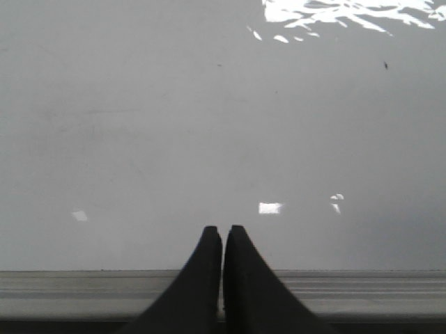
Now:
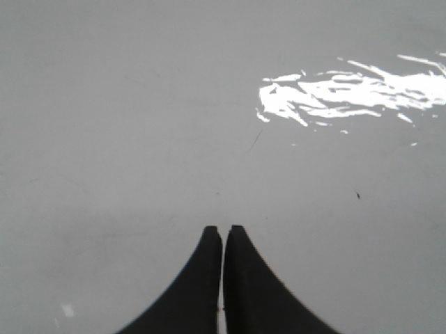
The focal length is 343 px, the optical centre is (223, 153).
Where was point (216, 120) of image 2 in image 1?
out of view
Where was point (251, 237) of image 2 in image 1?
[258, 112]
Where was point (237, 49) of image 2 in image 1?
out of view
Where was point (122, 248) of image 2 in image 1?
[113, 124]
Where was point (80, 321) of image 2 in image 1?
[73, 199]
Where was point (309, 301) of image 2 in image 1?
[320, 178]
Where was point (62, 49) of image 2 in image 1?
out of view
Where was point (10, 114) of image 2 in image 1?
out of view
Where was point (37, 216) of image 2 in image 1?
[14, 90]
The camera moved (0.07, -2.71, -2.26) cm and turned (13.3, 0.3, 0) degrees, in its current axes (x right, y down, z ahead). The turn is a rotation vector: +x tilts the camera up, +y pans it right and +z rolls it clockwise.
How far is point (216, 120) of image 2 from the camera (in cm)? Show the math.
Same point in image 1: out of view, so can't triangulate
Depth by eye: about 20.0 cm
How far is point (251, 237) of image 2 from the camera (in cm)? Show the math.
Same point in image 1: (258, 112)
Lens distortion: small
Without the rotation = (258, 112) rotated by (-13.3, -0.3, 0) degrees = (256, 192)
Parallax in y = 192 - 237 = -45 px
Pixels from centre = 192 - 153 = 39 px
Depth = (focal length * move down - pixels from centre * move ahead) / parallax = (343 * (-2.71) - 39 * (-2.26)) / (-45) = (-929.53 - (-88.14)) / (-45) = -841.39 / (-45) = 18.7 cm
